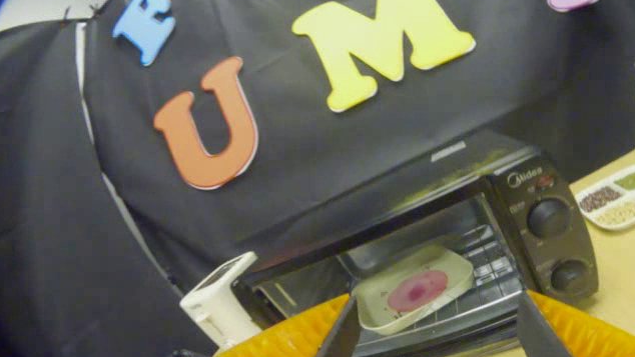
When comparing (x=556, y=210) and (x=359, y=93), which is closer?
(x=556, y=210)

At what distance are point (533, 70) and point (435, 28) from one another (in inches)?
9.24

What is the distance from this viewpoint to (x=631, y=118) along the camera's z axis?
45.7 cm

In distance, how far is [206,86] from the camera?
76.1cm

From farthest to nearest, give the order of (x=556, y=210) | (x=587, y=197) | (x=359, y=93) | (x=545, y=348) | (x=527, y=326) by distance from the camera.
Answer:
(x=359, y=93)
(x=587, y=197)
(x=556, y=210)
(x=527, y=326)
(x=545, y=348)

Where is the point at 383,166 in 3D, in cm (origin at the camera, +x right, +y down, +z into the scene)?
(14.0, -2.9, 68.0)

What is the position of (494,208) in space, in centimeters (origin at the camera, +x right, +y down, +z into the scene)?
(13.4, 2.7, 22.0)

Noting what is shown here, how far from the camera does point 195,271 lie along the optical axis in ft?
3.002

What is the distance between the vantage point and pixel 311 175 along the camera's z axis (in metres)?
0.733

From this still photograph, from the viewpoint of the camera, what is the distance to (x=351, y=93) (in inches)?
26.37

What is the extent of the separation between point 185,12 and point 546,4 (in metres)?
0.920

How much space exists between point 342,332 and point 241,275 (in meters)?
0.244

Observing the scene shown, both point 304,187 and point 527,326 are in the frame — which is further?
point 304,187

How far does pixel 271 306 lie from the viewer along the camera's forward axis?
1.101 ft

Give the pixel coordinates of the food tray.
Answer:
[414,288]

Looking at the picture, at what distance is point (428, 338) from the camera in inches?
11.11

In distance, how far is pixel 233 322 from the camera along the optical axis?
1.772 feet

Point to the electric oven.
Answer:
(429,248)

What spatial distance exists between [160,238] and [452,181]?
94.9 centimetres
